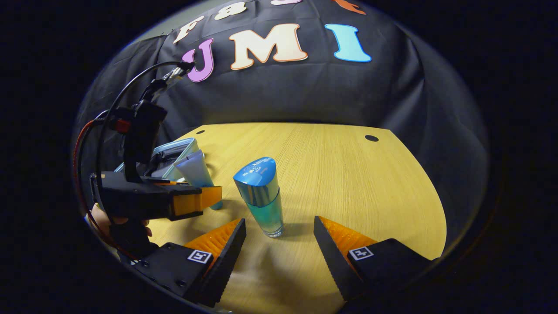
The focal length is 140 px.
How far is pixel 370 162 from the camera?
1.077 ft

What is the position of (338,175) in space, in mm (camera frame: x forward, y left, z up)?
(304, -140, -35)

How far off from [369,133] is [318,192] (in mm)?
423

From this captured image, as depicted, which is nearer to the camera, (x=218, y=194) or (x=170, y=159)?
(x=218, y=194)

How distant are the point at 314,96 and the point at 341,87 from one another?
135mm

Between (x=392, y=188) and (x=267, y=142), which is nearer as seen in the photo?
(x=392, y=188)

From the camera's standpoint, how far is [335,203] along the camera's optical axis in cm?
24.0

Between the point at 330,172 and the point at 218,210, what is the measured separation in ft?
0.878

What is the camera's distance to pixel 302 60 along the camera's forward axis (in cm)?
45.1

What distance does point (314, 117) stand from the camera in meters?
0.615

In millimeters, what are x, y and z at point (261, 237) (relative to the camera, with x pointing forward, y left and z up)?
(196, 27, -138)

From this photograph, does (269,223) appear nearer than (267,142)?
Yes

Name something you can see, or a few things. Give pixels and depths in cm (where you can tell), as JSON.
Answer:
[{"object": "bottle", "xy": [261, 196]}, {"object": "tube", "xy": [196, 172], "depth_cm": 20.4}]

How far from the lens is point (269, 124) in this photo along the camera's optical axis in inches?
26.55

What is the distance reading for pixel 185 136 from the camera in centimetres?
74.0

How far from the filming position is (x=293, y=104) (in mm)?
603

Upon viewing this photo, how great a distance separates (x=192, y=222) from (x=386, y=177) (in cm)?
44.9

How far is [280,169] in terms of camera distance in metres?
0.355
